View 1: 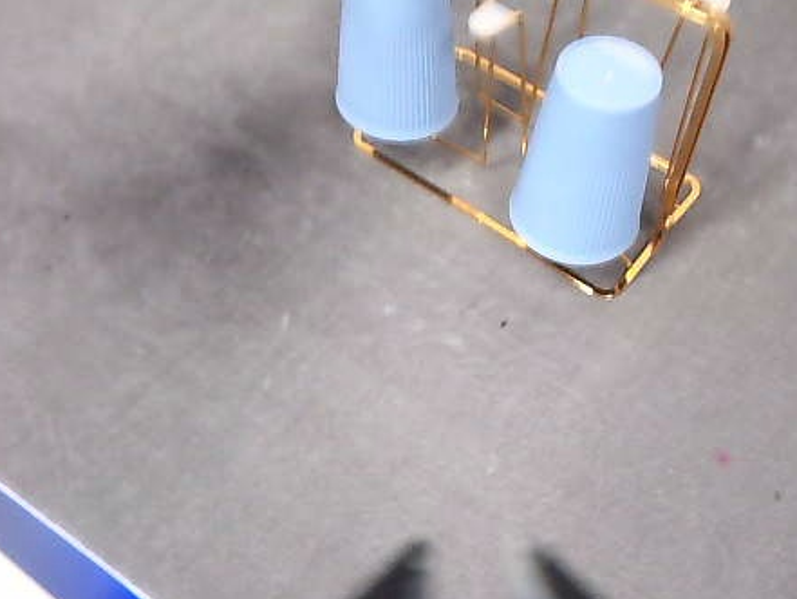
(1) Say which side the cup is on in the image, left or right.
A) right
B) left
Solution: A) right
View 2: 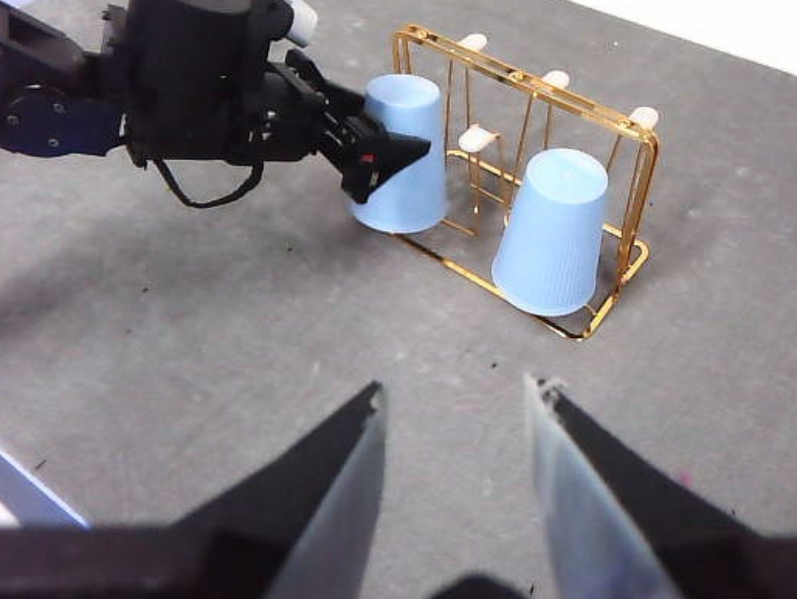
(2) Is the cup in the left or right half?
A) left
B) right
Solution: B) right
